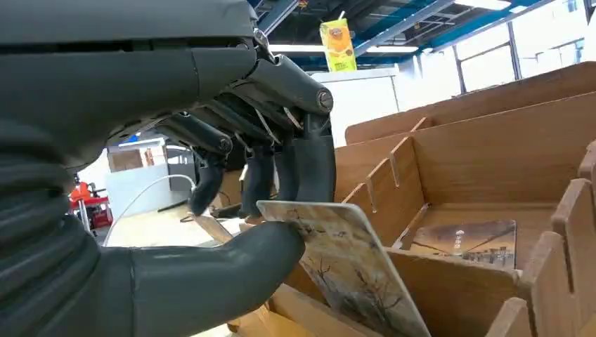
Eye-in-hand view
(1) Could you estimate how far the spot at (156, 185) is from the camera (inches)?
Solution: ~60.7 in
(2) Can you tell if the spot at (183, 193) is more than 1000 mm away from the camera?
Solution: Yes
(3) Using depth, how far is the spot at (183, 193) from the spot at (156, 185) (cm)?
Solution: ~15.3 cm
